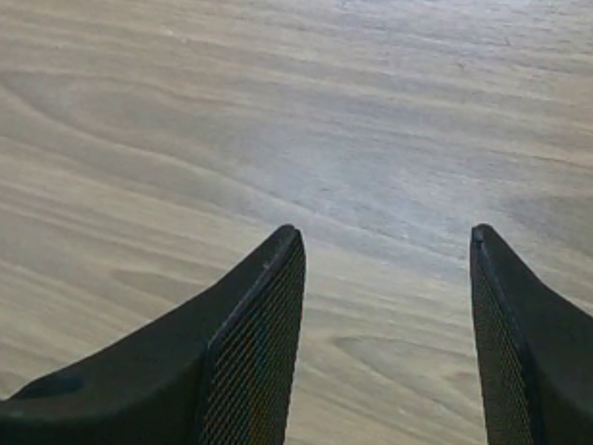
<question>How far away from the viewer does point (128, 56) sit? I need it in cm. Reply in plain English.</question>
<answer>Looking through the camera, point (128, 56) is about 29.7 cm away.</answer>
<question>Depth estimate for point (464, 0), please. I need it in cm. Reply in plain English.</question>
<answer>The range from the camera to point (464, 0) is 23.2 cm.</answer>
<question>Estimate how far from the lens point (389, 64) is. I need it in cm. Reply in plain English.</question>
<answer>The distance from the camera to point (389, 64) comes out to 24.9 cm.</answer>
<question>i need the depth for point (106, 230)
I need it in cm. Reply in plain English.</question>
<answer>The distance from the camera to point (106, 230) is 32.2 cm.</answer>
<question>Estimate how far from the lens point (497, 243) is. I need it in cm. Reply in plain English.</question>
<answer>The camera sees point (497, 243) at a depth of 13.2 cm.</answer>
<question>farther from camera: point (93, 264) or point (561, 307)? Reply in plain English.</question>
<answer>Of point (93, 264) and point (561, 307), the one sitting further away is point (93, 264).</answer>
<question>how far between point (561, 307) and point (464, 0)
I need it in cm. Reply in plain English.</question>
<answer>The distance of point (561, 307) from point (464, 0) is about 15.8 cm.</answer>
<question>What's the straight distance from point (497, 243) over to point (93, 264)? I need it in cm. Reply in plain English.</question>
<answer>A string stretched from point (497, 243) to point (93, 264) would measure 23.1 cm.</answer>
